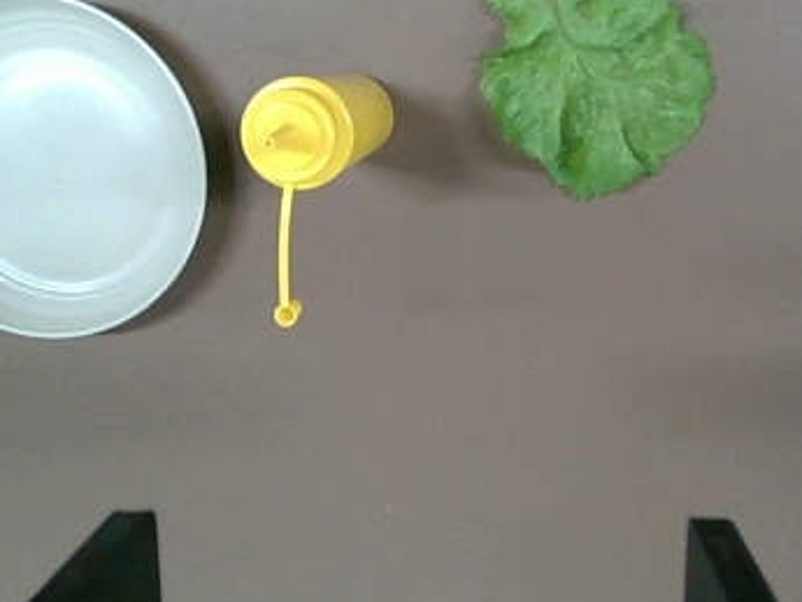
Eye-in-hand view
How far ahead of your fingertips is the leaf @ x=600, y=84, counting only the way the gripper faces? [cm] Just the number.
33.9
In which direction and by how much should the end effector translate sideways to align with the yellow bottle? [cm]
5.9 to the left
So is the leaf @ x=600, y=84 left of the fingers, or right of them?
right
depth from camera for the yellow bottle
[cm] Just the number.
36.3
